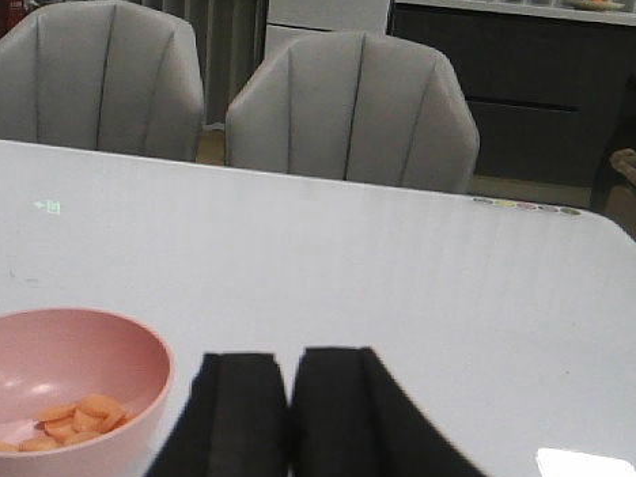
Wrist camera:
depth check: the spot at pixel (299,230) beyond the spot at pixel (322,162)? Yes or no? No.
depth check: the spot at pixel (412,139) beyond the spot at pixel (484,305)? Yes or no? Yes.
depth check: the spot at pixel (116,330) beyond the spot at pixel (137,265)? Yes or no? No.
